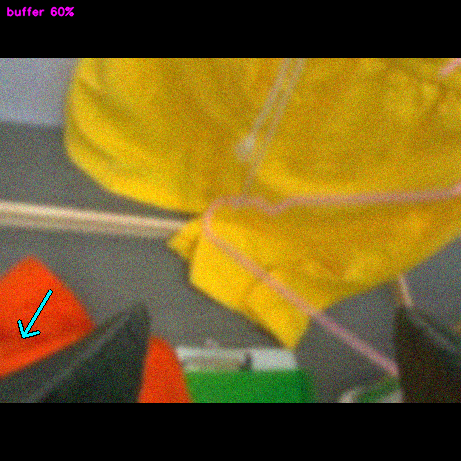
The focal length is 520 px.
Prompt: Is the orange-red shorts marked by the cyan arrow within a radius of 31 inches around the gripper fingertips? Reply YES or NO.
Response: YES.

